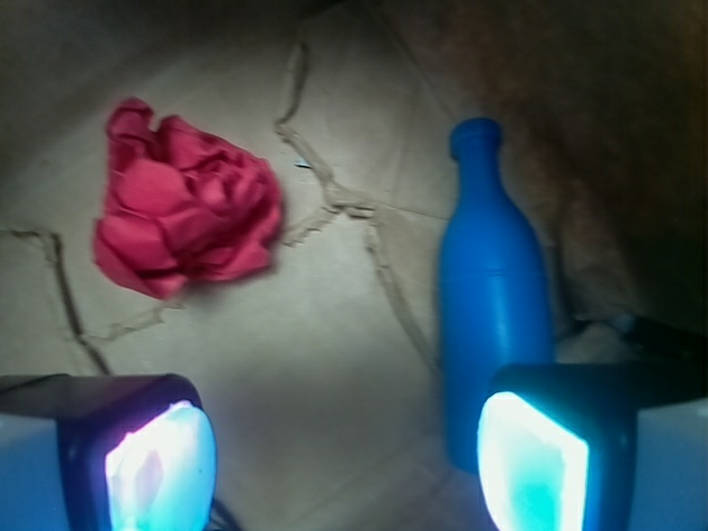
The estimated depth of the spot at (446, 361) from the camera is twelve centimetres.
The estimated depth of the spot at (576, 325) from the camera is thirteen centimetres.
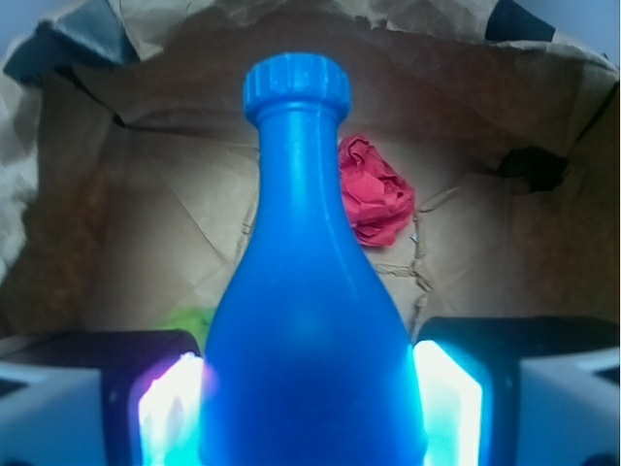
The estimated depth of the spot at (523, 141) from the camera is fifteen centimetres.
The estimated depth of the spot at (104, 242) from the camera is nineteen centimetres.
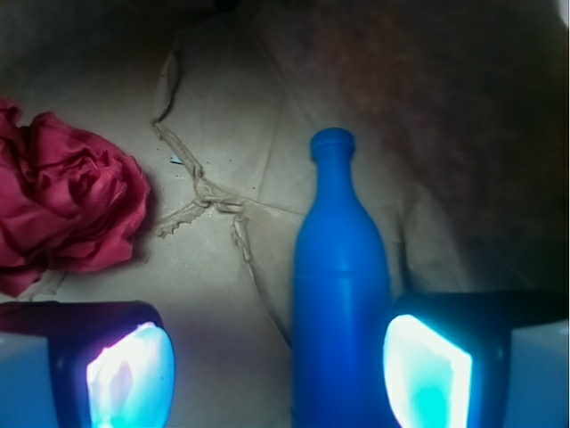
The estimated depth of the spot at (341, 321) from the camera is nine centimetres.
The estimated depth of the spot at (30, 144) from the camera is nine centimetres.
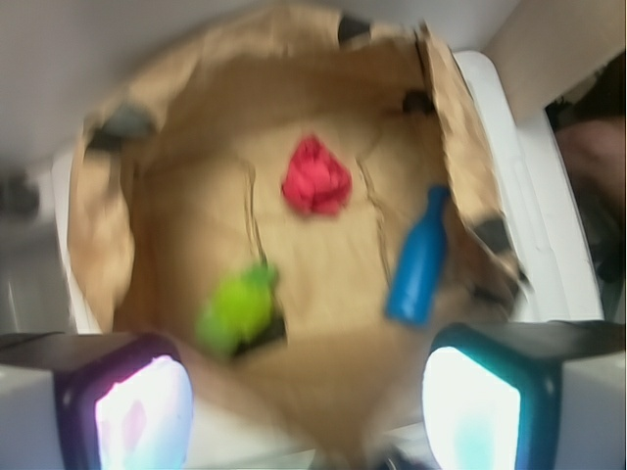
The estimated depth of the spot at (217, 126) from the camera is twenty-seven centimetres.
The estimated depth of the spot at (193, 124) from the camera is twenty-six centimetres.
